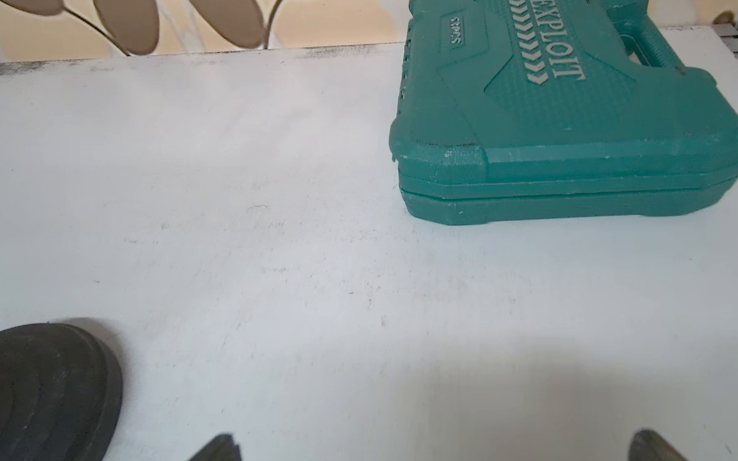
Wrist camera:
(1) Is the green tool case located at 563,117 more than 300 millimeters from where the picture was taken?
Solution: No.
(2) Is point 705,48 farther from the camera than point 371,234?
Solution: Yes.
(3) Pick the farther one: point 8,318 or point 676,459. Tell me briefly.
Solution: That's point 8,318.
